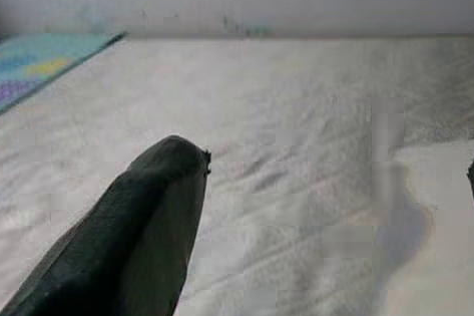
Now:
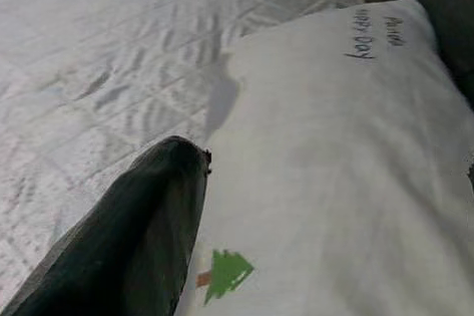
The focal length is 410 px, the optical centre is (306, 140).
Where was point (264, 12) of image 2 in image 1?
[422, 112]
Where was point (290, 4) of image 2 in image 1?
[450, 106]
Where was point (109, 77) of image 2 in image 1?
[269, 160]
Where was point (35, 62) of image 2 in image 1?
[205, 135]
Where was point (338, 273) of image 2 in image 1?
out of view
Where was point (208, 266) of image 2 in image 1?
out of view
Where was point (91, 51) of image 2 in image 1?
[254, 131]
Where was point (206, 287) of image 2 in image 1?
out of view
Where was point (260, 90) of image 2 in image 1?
[460, 227]
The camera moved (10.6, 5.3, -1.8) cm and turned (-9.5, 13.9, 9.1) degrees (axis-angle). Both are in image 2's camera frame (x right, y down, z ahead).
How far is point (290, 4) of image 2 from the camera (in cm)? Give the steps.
Same point in image 1: (450, 106)
Lens distortion: small
Without the rotation = (450, 106) rotated by (9.5, -13.9, -9.1) degrees = (336, 25)
Shift in x = 336 - 290 = 46 px
Pixels from centre = 336 - 306 = 30 px
Depth = (focal length * move right - pixels from centre * move ahead) / shift = (410 * 10.6 - 30 * (-1.8)) / 46 = (4346 - (-54)) / 46 = 4400 / 46 = 95.7 cm
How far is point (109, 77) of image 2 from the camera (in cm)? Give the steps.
Same point in image 1: (269, 160)
Lens distortion: small
Without the rotation = (269, 160) rotated by (9.5, -13.9, -9.1) degrees = (163, 105)
Shift in x = 163 - 109 = 54 px
Pixels from centre = 163 - 306 = -143 px
Depth = (focal length * move right - pixels from centre * move ahead) / shift = (410 * 10.6 - (-143) * (-1.8)) / 54 = (4346 - 257.4) / 54 = 4088.6 / 54 = 75.7 cm
